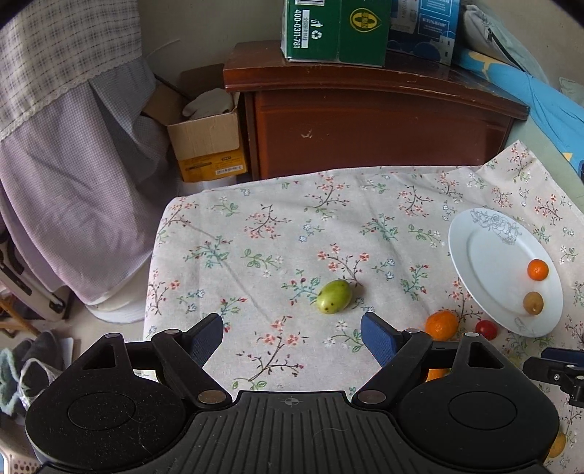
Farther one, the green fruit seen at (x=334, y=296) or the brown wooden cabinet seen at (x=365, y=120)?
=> The farther one is the brown wooden cabinet.
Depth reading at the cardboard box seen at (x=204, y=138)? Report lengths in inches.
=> I'd estimate 16.7 inches.
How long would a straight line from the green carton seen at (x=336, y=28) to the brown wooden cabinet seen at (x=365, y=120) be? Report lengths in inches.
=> Approximately 5.2 inches.
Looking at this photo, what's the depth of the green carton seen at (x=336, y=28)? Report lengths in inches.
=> Close to 8.5 inches.
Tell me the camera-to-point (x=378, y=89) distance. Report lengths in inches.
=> 10.7 inches, roughly.
